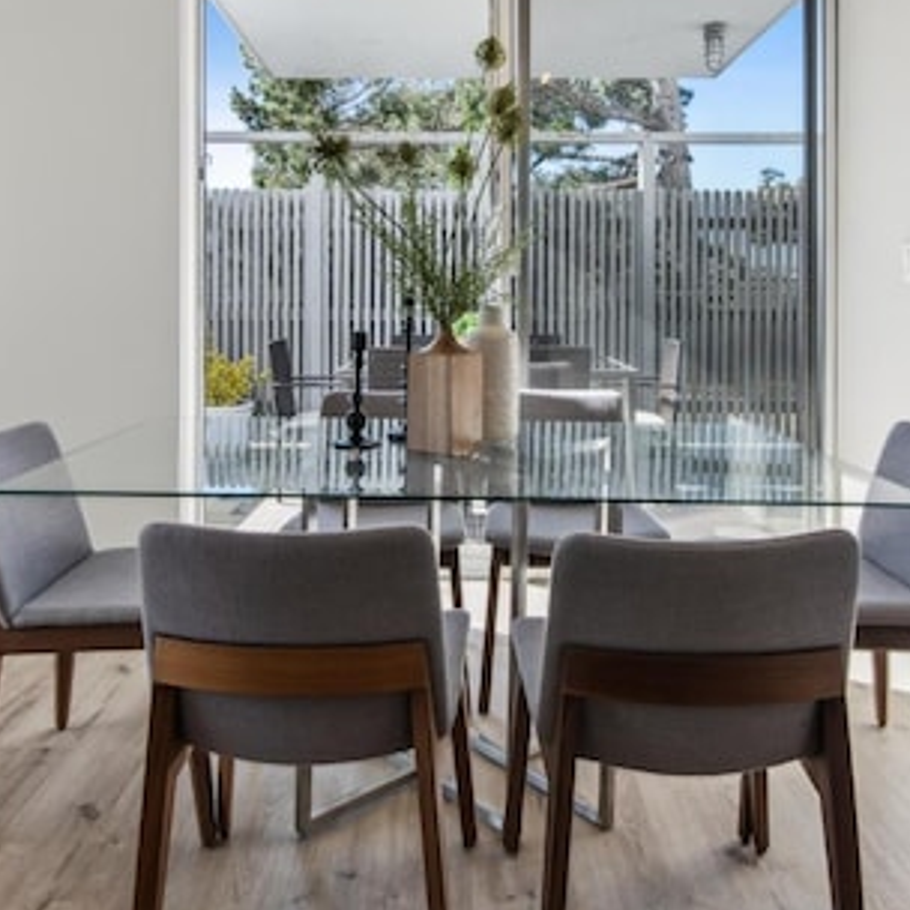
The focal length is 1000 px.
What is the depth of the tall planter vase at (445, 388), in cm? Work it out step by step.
Opposite edges: (445, 334), (441, 457)
True span ≈ 27.7 cm
Span in pixels = sqrt((445 - 441)^2 + (457 - 334)^2) = 123 px
Depth = focal length * true span / span in pixels = 1000 * 27.7 / 123 = 225.2 cm
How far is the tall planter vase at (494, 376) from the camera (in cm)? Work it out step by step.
Opposite edges: (486, 305), (510, 451)
True span ≈ 34.6 cm
Span in pixels = sqrt((510 - 486)^2 + (451 - 305)^2) = 148 px
Depth = focal length * true span / span in pixels = 1000 * 34.6 / 148 = 233.8 cm
